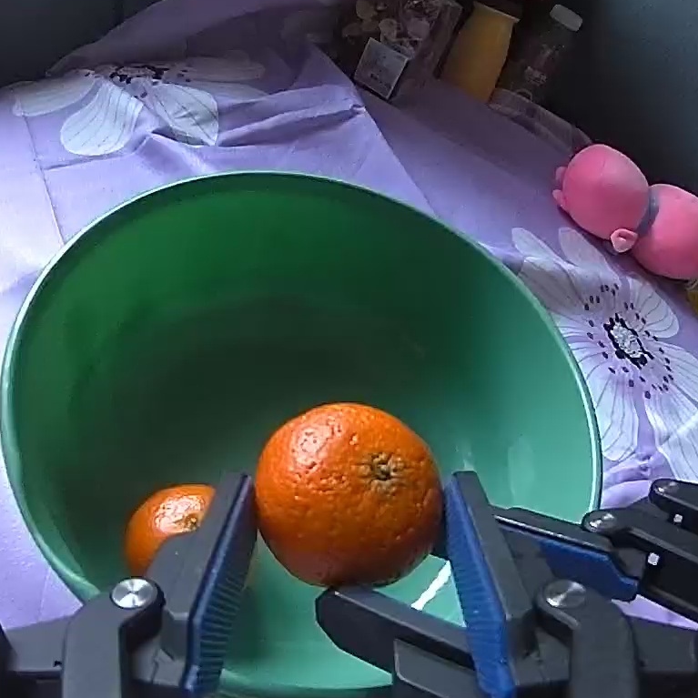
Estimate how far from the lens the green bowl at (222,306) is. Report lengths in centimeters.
Roughly 25.1 cm.
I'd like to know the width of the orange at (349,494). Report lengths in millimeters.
Roughly 38 mm.
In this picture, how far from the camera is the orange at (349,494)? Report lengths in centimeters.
Roughly 10.3 cm.
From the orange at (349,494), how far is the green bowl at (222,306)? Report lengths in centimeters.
Roughly 16.7 cm.
